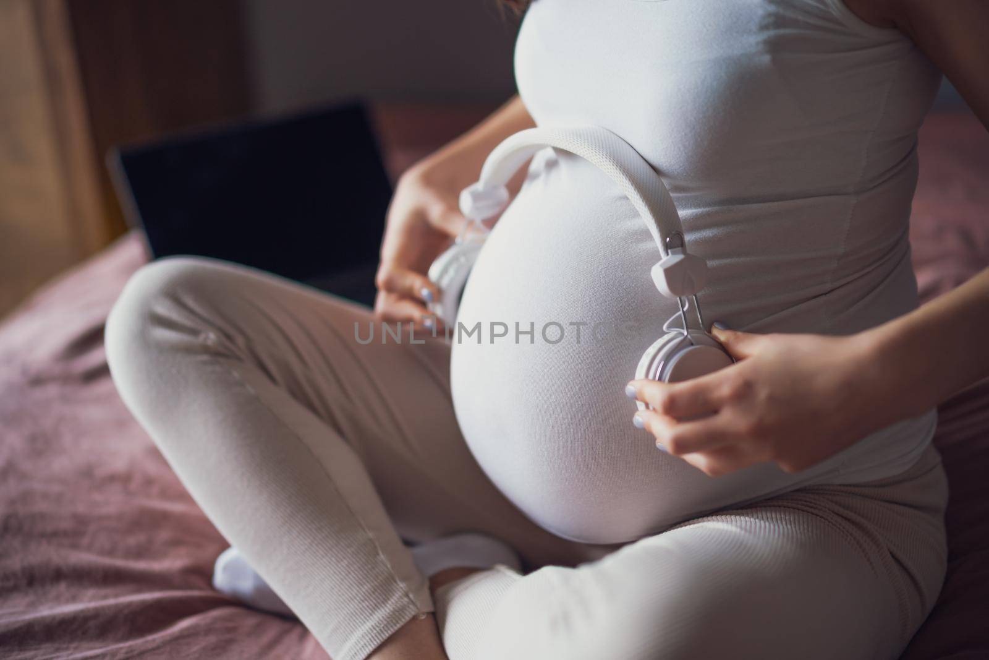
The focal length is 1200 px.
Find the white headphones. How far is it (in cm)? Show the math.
Pixel: (652, 210)
Edges: (483, 171), (732, 361)
Apparent size = √((732 - 483)² + (361 - 171)²) = 313 px
Actual size ≈ 19.9 cm
Depth = focal length · actual size / apparent size = 1200 · 19.9 / 313 = 76.3 cm
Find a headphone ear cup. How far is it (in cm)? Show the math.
Pixel: (680, 359)
Edges: (635, 370), (726, 351)
Apparent size = √((726 - 635)² + (370 - 351)²) = 93 px
Actual size ≈ 5.7 cm
Depth = focal length · actual size / apparent size = 1200 · 5.7 / 93 = 73.5 cm
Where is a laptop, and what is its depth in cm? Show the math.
Pixel: (267, 196)
Edges: (115, 182), (386, 208)
Apparent size = √((386 - 115)² + (208 - 182)²) = 272 px
Actual size ≈ 34.0 cm
Depth = focal length · actual size / apparent size = 1200 · 34.0 / 272 = 150.0 cm
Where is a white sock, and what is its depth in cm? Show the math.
Pixel: (423, 559)
Edges: (212, 586), (512, 550)
Apparent size = √((512 - 212)² + (586 - 550)²) = 302 px
Actual size ≈ 23.3 cm
Depth = focal length · actual size / apparent size = 1200 · 23.3 / 302 = 92.6 cm
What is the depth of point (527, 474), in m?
0.84
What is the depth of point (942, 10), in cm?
71.9
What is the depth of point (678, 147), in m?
0.78
